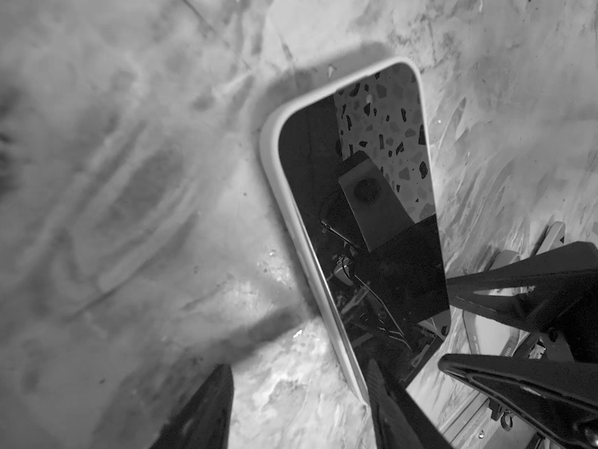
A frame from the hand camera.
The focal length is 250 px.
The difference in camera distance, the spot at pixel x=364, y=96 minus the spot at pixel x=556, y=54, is -11 cm.
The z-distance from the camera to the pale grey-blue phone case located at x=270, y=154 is 8 cm.
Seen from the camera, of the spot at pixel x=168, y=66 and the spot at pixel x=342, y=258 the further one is the spot at pixel x=342, y=258.
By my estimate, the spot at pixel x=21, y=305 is 6 cm from the camera.
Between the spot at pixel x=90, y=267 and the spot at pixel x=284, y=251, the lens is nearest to the spot at pixel x=90, y=267.
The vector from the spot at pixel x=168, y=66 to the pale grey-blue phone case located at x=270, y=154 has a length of 3 cm.
